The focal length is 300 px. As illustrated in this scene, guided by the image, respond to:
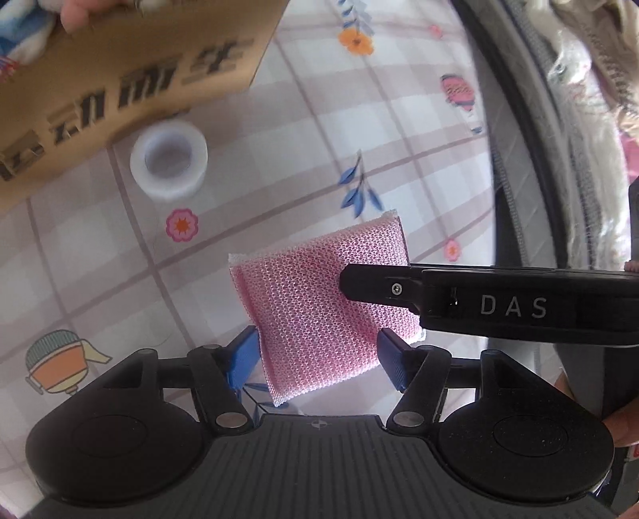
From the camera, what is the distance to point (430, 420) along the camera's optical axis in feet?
0.200

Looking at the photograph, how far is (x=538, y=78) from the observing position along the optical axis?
309 millimetres

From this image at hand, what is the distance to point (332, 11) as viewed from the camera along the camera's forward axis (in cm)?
20.7

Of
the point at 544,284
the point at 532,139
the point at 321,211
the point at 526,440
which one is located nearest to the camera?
the point at 526,440

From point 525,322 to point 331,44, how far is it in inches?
9.86

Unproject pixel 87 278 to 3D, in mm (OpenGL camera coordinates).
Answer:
(-144, -8, -143)

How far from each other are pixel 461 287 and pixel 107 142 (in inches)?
8.04

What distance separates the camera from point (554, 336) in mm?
67

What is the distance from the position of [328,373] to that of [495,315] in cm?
9.2

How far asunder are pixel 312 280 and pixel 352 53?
0.209 meters

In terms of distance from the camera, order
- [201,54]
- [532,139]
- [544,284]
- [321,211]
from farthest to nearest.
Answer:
[532,139] > [321,211] > [201,54] > [544,284]

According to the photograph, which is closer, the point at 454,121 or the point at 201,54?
the point at 201,54

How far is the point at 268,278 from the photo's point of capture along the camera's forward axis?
134 mm

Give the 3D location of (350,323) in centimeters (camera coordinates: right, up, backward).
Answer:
(1.4, -2.8, -14.5)

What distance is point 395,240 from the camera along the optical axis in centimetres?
15.6

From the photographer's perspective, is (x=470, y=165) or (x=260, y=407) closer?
(x=260, y=407)

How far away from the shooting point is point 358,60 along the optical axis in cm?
21.6

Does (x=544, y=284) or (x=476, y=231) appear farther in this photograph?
(x=476, y=231)

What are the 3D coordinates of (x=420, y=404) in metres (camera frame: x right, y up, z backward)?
(0.025, -0.035, -0.068)

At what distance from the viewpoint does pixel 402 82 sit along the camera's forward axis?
23.3 cm

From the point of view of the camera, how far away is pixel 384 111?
0.736 feet

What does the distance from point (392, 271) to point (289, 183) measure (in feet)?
0.355

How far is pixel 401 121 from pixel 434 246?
11.0 centimetres
